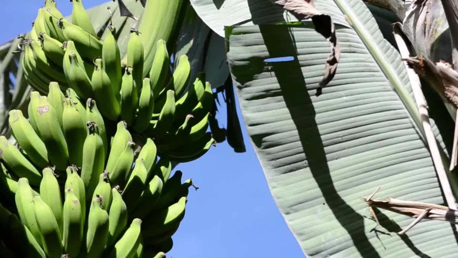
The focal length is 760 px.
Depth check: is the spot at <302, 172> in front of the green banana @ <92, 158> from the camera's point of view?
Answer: no
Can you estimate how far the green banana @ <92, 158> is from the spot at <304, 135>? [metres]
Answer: Close to 0.409m.
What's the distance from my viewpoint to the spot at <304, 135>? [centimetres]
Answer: 140.6cm or so.
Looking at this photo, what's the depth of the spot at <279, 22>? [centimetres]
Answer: It's roughly 146.7cm from the lens.
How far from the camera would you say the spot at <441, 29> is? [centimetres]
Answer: Depth: 138.0cm.
